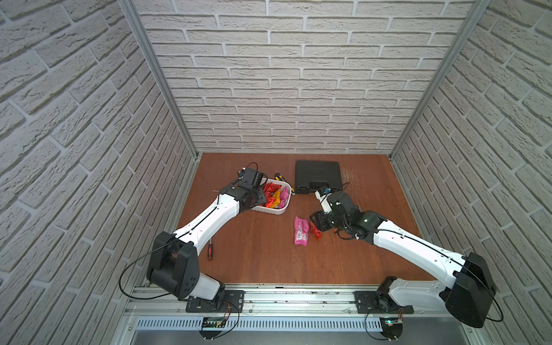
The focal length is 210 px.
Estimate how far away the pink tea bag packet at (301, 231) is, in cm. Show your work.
Edges: (301, 217), (301, 245)
Actual size ≈ 11.8 cm
Size in pixels = 245 − 217 = 28 px
Depth = focal length × actual size ÷ size in pixels = 210 × 11.8 ÷ 28 = 88.5 cm
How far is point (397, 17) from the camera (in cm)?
74.8
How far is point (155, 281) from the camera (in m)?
0.44
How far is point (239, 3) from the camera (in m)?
0.71
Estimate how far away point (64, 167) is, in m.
0.51
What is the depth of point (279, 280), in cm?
80.4
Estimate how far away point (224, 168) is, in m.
1.19
